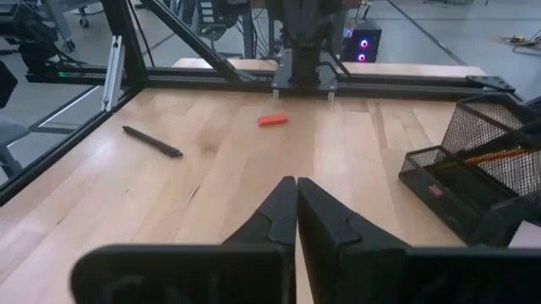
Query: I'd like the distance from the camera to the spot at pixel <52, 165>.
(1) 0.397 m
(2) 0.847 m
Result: 1
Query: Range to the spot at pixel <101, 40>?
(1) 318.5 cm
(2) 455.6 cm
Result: 1
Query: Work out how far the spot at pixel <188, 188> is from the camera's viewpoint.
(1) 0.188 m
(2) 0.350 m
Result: 2
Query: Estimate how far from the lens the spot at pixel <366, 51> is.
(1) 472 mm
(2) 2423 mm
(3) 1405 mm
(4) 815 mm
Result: 2
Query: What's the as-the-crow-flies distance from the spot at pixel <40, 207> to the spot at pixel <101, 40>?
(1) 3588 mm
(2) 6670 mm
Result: 1
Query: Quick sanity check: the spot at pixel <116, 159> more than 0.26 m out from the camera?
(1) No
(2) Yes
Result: 2
